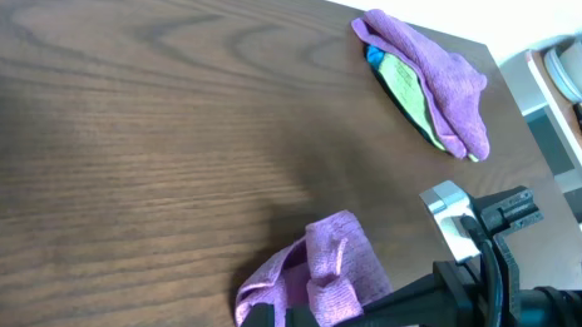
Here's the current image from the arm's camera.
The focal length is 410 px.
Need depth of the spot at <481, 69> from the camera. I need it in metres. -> That's 0.886 metres.
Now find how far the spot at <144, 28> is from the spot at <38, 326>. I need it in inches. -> approx 10.0 inches
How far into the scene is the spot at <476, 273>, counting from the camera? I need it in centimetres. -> Estimated at 27.1 centimetres.
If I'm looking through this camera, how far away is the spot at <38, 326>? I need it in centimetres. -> Its depth is about 22.2 centimetres.
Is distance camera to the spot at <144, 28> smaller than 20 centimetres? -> no
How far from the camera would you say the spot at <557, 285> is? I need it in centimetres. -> Its depth is about 69.6 centimetres.
